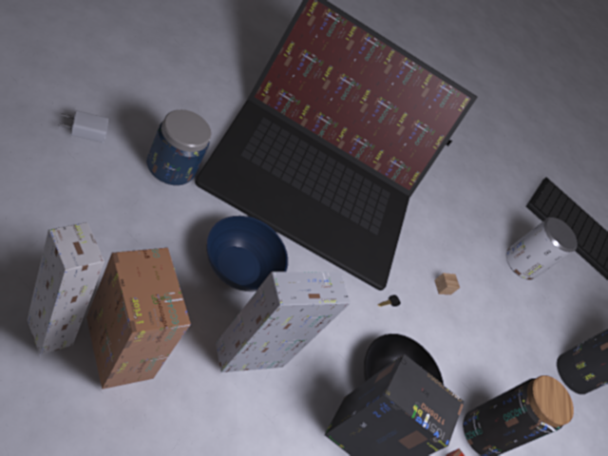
<question>Find the distance between the jar at (518, 416) and the box at (396, 414).
A: 20.9 centimeters B: 38.0 centimeters</question>
<answer>A</answer>
<question>Find the distance between the laptop at (336, 140) and the point at (148, 367).
A: 88.4 centimeters B: 56.2 centimeters</question>
<answer>B</answer>
<question>Find the distance between the block at (446, 283) and the point at (500, 109).
A: 24.7 centimeters B: 63.3 centimeters C: 39.5 centimeters</question>
<answer>B</answer>
<question>Find the distance between the point at (384, 398) and the point at (313, 172).
A: 46.6 centimeters B: 73.0 centimeters C: 29.8 centimeters</question>
<answer>A</answer>
<question>Find the distance between the point at (261, 104) and the point at (283, 80).
A: 5.8 centimeters B: 2.2 centimeters C: 1.4 centimeters D: 3.6 centimeters</question>
<answer>A</answer>
<question>From where the camera stands, is the laptop at (336, 140) or the jar at (518, 416) closer?
A: the laptop B: the jar</question>
<answer>B</answer>
<question>I need to know if the block at (446, 283) is closer than 200 centimeters to the camera.
A: No B: Yes</question>
<answer>B</answer>
